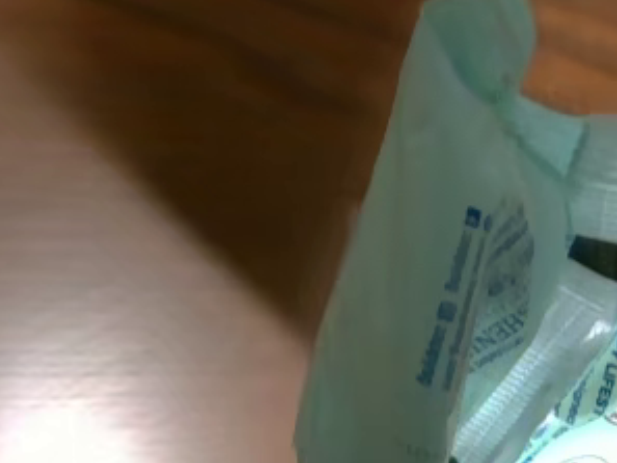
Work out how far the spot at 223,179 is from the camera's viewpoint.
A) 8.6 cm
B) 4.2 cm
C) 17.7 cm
C
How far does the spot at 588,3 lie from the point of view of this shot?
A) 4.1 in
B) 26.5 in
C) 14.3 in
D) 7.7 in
D
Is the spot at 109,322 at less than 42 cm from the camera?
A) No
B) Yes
B
